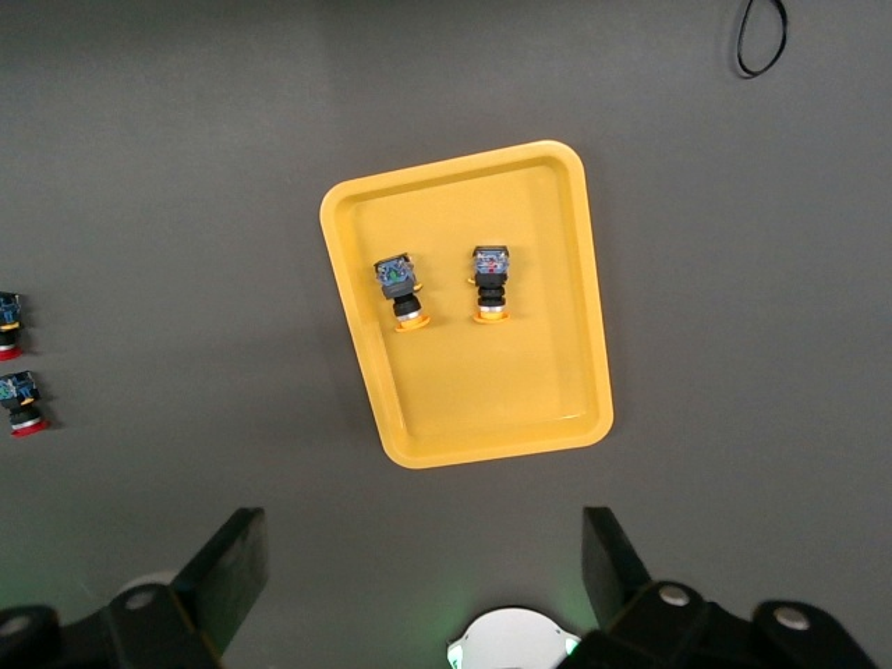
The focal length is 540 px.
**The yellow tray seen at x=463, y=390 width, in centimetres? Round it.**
about 26 centimetres

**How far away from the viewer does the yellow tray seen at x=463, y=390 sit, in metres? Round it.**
about 0.63 metres

